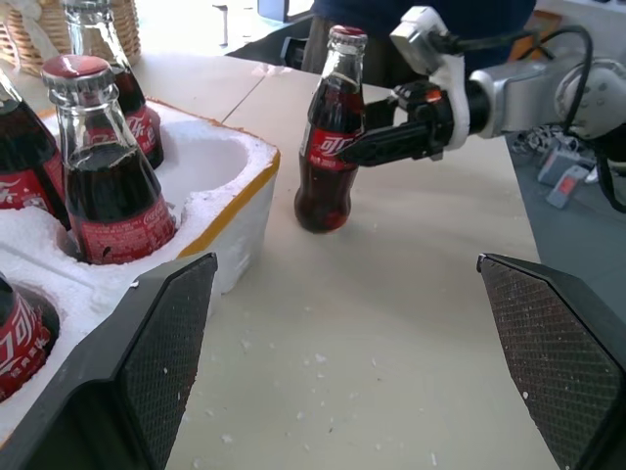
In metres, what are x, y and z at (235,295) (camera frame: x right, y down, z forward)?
(-0.061, 0.046, 0.304)

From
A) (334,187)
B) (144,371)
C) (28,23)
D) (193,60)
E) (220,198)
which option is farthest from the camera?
(193,60)

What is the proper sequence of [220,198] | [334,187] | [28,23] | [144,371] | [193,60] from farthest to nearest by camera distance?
[193,60]
[28,23]
[334,187]
[220,198]
[144,371]

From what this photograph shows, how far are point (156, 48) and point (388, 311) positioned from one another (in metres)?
0.65

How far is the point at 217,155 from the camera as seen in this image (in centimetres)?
30.0

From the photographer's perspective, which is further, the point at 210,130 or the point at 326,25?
the point at 326,25

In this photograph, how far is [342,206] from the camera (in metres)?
0.36

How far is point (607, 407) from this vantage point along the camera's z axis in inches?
2.36

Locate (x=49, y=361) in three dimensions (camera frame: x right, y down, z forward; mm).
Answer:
(-109, 52, 158)

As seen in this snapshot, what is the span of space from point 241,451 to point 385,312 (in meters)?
0.15

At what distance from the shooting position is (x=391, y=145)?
31.4 cm

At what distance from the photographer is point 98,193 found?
0.19 m

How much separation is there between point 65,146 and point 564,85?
0.36m

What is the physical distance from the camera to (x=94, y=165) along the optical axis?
0.605 feet

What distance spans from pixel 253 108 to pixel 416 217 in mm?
297

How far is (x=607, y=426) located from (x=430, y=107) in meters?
0.30

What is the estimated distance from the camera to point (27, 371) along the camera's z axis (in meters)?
0.15

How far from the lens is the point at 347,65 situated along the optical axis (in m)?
0.28

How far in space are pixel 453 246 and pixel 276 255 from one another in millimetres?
174

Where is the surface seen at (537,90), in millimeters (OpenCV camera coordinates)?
(186, -121, 319)

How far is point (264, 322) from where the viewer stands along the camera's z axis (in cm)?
28.8

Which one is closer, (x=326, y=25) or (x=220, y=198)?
(x=220, y=198)

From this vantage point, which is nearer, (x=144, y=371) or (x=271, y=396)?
(x=144, y=371)
